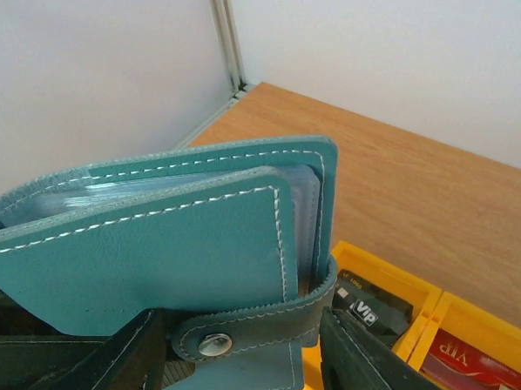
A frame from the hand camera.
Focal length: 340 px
which direction does the red card at <473, 361> need to go to line up with the gripper, right or left as seen in the picture?
left
Relative position in the image: is the dark card at <366, 312> right or left of the red card at <473, 361>?
left
If the gripper were moved 10 cm forward, would its fingertips pass beyond the dark card at <366, 312>?
No
Is it true that advancing the gripper 13 cm would make its fingertips overshoot the red card at <473, 361>?
No
